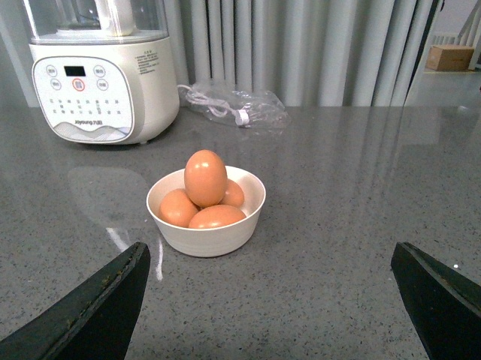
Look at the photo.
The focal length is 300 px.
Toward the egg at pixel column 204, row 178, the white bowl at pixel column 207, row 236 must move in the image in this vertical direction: up.
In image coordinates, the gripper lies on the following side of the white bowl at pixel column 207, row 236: right.
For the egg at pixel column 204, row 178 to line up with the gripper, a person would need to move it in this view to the right.
